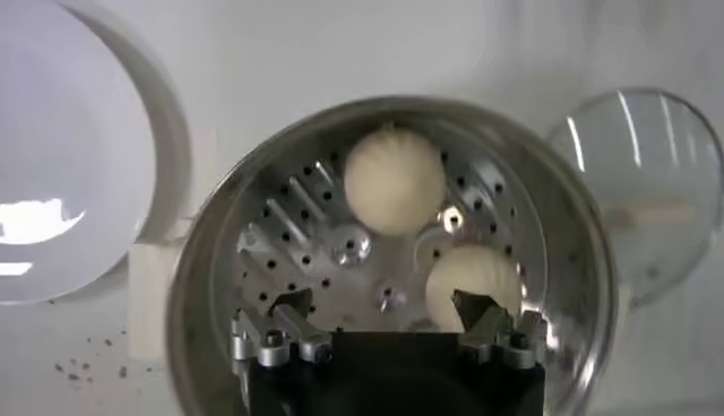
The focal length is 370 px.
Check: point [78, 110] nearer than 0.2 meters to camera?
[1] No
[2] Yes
[1] No
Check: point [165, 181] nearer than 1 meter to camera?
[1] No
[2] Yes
[2] Yes
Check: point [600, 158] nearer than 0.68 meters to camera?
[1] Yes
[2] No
[1] Yes
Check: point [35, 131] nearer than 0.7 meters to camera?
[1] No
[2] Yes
[2] Yes
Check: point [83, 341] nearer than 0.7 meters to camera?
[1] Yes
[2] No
[1] Yes
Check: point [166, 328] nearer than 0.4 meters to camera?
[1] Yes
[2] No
[1] Yes
